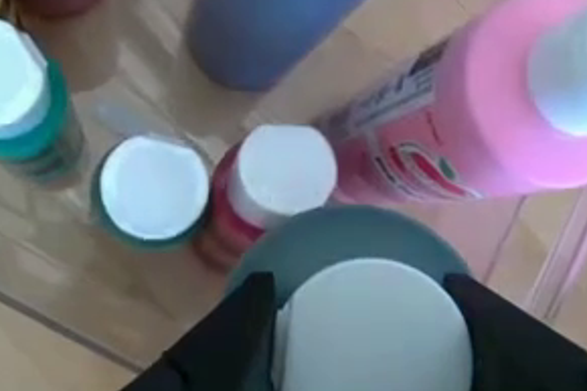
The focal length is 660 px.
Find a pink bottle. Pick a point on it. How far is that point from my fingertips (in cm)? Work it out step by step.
Where the fingertips would meet: at (366, 305), depth: about 10.9 cm
Pink bottle: at (511, 116), depth: about 14.4 cm
Ahead = object depth - fingertip depth = 14.4 - 10.9 = 3.5 cm
Right of the fingertips: about 3.5 cm
Down from the fingertips: about -3.5 cm
Distance = sqrt(ahead^2 + right^2 + down^2) = sqrt(3.5^2 + 3.5^2 + (-3.5)^2) = 6.1 cm
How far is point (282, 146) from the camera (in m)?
0.171
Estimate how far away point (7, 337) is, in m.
0.249
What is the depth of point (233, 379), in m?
0.070
